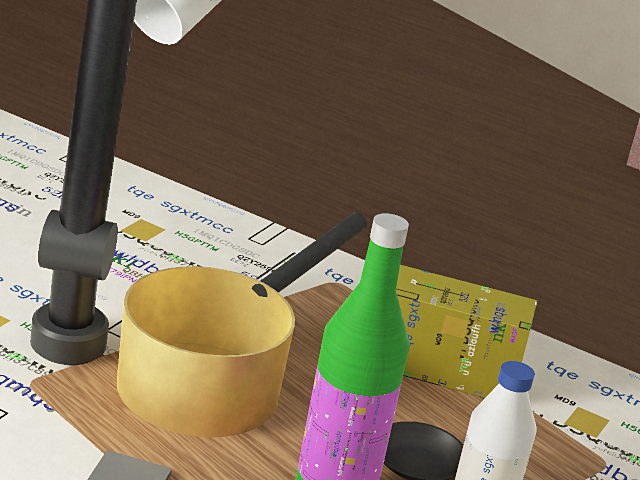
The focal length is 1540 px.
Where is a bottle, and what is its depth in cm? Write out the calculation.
Location: (501, 429)
Opposite edges: (471, 416), (535, 433)
Apparent size = sqrt((535 - 471)^2 + (433 - 416)^2) = 66 px
True size ≈ 5.8 cm
Distance from the camera = focal length * true size / apparent size = 1540 * 5.8 / 66 = 135.3 cm
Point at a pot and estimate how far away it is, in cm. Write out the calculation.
Location: (212, 328)
Opposite edges: (232, 271), (273, 412)
Apparent size = sqrt((273 - 232)^2 + (412 - 271)^2) = 147 px
True size ≈ 15.8 cm
Distance from the camera = focal length * true size / apparent size = 1540 * 15.8 / 147 = 165.5 cm
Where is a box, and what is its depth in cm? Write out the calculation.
Location: (461, 330)
Opposite edges: (442, 386), (469, 283)
Apparent size = sqrt((469 - 442)^2 + (386 - 283)^2) = 106 px
True size ≈ 11.4 cm
Distance from the camera = focal length * true size / apparent size = 1540 * 11.4 / 106 = 165.6 cm
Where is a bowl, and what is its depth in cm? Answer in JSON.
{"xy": [422, 452], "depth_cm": 152.1}
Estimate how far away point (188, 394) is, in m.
1.466
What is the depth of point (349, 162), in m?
3.553
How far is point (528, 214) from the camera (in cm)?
346.4
